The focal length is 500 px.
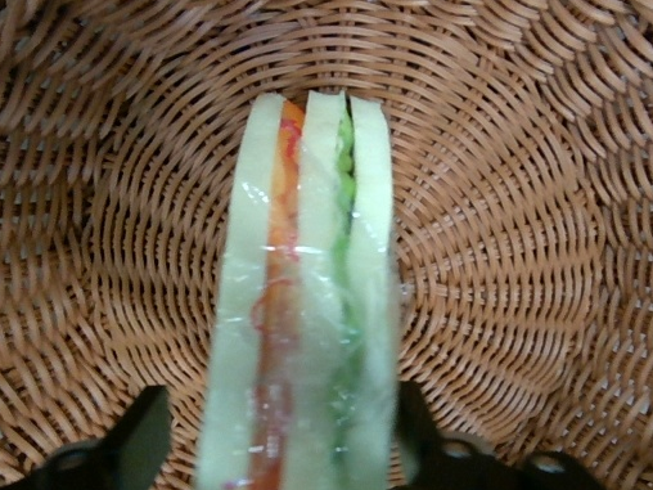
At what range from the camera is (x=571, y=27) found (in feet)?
0.51

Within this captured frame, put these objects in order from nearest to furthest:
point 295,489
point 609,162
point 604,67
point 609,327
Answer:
point 295,489 < point 604,67 < point 609,162 < point 609,327

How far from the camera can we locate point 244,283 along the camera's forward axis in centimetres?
14.2

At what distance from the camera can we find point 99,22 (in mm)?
164

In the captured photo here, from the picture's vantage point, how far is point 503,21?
0.17 meters

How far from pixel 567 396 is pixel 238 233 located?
0.16 meters

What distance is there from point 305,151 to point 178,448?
15.7 centimetres

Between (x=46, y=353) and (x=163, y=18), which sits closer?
(x=163, y=18)

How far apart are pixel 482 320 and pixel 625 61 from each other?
0.11 meters

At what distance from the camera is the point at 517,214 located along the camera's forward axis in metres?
0.19

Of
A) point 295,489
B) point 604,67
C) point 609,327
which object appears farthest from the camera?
point 609,327

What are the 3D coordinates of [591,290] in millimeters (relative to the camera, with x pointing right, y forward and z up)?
(113, 205, -19)

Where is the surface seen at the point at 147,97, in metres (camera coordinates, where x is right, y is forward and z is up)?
(-0.069, 0.195, 0.057)

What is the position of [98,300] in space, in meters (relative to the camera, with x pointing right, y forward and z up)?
(-0.098, 0.220, -0.024)

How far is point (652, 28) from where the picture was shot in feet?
0.46

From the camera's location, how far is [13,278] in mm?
196

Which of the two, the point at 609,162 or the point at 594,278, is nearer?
the point at 609,162

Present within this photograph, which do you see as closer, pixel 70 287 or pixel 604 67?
pixel 604 67

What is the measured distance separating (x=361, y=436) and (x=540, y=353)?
111 mm

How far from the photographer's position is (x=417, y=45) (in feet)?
0.59

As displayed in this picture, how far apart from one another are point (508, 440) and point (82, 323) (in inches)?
7.71

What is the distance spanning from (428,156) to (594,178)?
0.07 meters

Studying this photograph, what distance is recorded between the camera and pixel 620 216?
0.618ft
